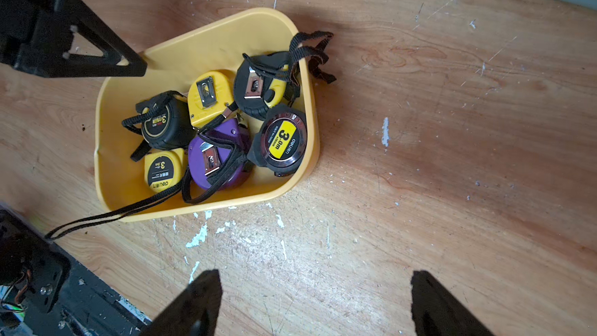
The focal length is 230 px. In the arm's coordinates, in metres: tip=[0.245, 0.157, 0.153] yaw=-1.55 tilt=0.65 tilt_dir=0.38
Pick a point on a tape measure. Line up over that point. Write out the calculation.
Tape measure: pixel (279, 141)
Spot straight below the gripper: (357, 229)
Offset right in the image ≈ -0.063 m
Offset up in the image ≈ 0.077 m
Image right, in the arm's axes = (cos(yaw), sin(yaw)) = (cos(-1.55), sin(-1.55)) = (0.021, -1.000)
Image up, in the arm's axes = (-sin(yaw), cos(yaw)) = (1.000, 0.021)
Move = offset right × image right + offset up × image up = -0.063 × (0.021, -1.000) + 0.077 × (1.000, 0.021) = (0.076, 0.065) m
New position = tip + move = (0.245, 0.157) + (0.076, 0.065) = (0.321, 0.222) m
Distance to move = √(0.076² + 0.065²) = 0.100 m
Already lined up (within 0.02 m)? 0.100 ≥ 0.02, so no
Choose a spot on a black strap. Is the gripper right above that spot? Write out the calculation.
Black strap: pixel (157, 198)
Spot straight below the gripper: (357, 229)
Offset right in the image ≈ -0.206 m
Offset up in the image ≈ 0.026 m
Image right, in the arm's axes = (cos(yaw), sin(yaw)) = (cos(-1.55), sin(-1.55)) = (0.021, -1.000)
Image up, in the arm's axes = (-sin(yaw), cos(yaw)) = (1.000, 0.021)
Move = offset right × image right + offset up × image up = -0.206 × (0.021, -1.000) + 0.026 × (1.000, 0.021) = (0.022, 0.207) m
New position = tip + move = (0.245, 0.157) + (0.022, 0.207) = (0.267, 0.364) m
Distance to move = √(0.022² + 0.207²) = 0.208 m
Lined up (within 0.02 m)? 0.208 ≥ 0.02, so no
